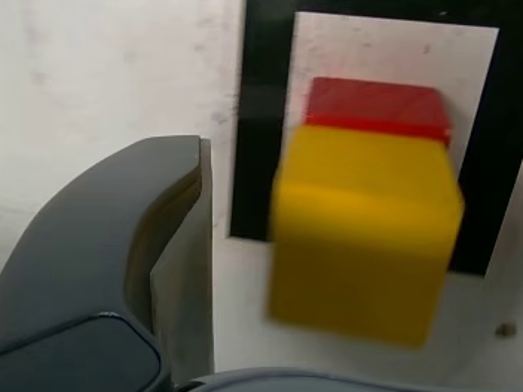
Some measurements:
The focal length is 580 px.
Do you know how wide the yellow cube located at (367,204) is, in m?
0.040 m
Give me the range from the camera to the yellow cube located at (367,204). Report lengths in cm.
13.0 cm
